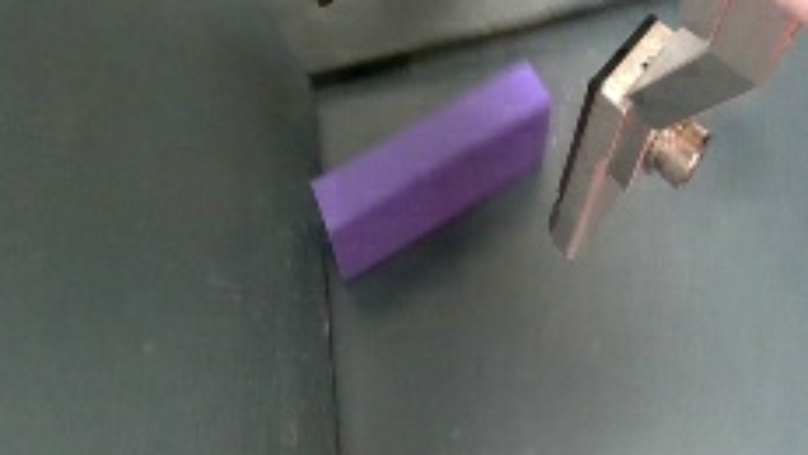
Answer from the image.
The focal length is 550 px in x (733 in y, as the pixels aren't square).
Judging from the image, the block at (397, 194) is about ten centimetres long.
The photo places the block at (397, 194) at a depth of twenty-one centimetres.
